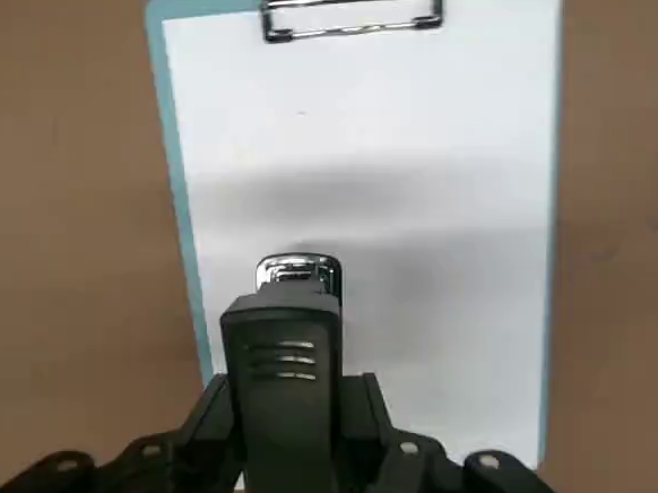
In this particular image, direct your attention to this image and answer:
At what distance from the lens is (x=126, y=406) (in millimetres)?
285

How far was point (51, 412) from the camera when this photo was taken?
0.28m

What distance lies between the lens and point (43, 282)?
0.875 feet

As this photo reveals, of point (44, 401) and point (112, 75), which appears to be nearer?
point (112, 75)

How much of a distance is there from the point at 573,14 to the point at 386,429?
24.4 centimetres

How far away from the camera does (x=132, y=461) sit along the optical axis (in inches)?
3.75

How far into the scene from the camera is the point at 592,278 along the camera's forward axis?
0.27 metres

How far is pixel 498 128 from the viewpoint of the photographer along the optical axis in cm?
24.9

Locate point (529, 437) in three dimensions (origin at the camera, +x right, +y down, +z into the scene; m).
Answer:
(0.135, 0.129, 0.292)

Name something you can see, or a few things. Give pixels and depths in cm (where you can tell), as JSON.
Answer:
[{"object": "paper", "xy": [389, 150], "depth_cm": 25.1}, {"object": "stapler", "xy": [287, 365], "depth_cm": 11.1}, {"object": "dark clip", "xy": [299, 273]}]

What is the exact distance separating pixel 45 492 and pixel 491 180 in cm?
24.4

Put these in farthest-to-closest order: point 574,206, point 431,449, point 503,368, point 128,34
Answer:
point 503,368
point 574,206
point 128,34
point 431,449

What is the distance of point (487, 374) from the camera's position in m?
0.28

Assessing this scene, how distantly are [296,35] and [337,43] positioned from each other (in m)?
0.02

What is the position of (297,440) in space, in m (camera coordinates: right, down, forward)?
(-0.008, 0.052, 0.116)

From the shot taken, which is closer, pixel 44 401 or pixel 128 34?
pixel 128 34

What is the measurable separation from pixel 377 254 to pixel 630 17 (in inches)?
7.36

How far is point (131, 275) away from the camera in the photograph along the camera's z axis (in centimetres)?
26.6
